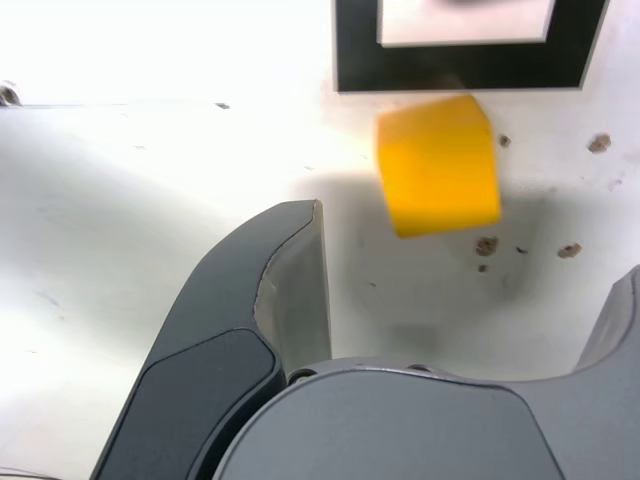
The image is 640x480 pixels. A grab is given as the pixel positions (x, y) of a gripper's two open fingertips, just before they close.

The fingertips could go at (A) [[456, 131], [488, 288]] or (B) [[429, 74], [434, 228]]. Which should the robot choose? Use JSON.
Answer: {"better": "B", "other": "finger_hits_object"}

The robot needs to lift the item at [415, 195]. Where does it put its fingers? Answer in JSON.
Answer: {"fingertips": [[361, 173], [510, 141]]}

